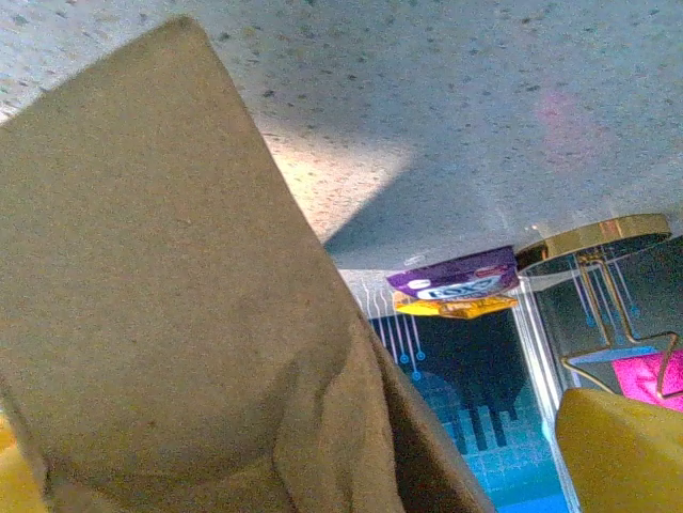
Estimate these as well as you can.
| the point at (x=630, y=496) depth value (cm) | 7.0 |
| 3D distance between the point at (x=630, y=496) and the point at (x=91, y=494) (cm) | 9.8 |
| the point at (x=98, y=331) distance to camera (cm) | 10.0 |
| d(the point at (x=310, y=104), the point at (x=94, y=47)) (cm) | 6.8 |
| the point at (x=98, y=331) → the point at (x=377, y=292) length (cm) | 46.7 |
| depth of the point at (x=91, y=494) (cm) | 7.8 |
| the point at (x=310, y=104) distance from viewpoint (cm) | 15.1 |
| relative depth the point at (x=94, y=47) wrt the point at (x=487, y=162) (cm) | -11.5 |
